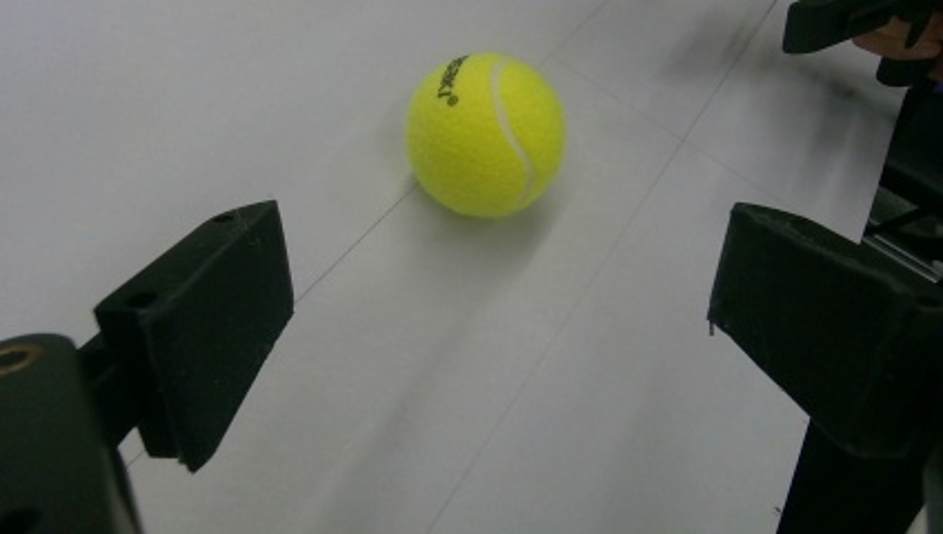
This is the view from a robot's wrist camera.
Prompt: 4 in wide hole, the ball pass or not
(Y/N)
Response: Y

